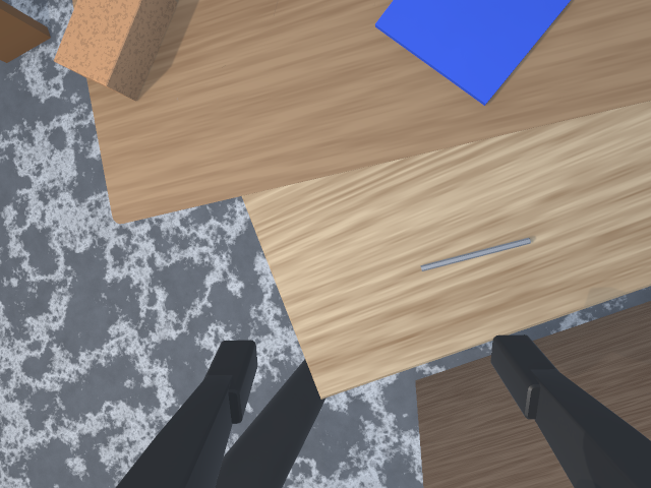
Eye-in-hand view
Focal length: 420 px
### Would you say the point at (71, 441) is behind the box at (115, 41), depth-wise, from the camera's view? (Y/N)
Y

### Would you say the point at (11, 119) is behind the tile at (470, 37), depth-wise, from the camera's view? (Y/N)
Y

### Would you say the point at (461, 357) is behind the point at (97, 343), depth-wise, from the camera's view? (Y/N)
N

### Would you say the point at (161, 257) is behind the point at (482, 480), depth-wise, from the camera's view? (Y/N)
Y

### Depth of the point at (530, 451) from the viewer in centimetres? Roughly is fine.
Along the camera's viewing axis, the point at (530, 451) is 64 centimetres out.

